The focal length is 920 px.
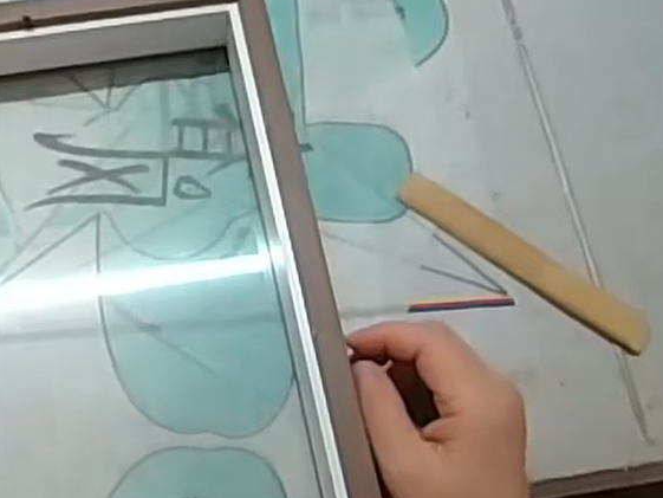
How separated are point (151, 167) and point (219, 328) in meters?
0.096

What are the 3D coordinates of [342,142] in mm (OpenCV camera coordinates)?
(5, -57, 509)

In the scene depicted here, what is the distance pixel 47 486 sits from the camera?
1.377ft

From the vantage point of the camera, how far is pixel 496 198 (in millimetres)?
519

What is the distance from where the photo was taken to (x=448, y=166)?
20.45 inches

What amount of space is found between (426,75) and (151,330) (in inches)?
8.43

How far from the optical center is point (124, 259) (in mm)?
465

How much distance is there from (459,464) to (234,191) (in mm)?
187

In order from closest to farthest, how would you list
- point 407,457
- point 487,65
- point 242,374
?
1. point 407,457
2. point 242,374
3. point 487,65

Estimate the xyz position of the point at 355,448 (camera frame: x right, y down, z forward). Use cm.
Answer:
(1.0, 8.9, 40.6)

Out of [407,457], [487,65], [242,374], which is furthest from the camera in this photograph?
[487,65]

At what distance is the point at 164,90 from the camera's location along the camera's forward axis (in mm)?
507

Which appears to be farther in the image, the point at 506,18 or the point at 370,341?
the point at 506,18

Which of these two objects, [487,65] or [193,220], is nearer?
[193,220]

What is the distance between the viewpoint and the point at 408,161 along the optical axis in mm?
514

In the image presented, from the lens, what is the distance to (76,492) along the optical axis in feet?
1.383

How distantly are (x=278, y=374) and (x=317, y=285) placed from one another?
0.055m

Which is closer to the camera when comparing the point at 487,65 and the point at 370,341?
the point at 370,341

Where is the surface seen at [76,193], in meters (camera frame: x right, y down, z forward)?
(-0.135, -0.030, 0.475)

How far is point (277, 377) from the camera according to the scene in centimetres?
45.5

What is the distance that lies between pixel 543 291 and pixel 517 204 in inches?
2.09

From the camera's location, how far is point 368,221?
19.48 inches

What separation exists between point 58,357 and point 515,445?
21.8 centimetres
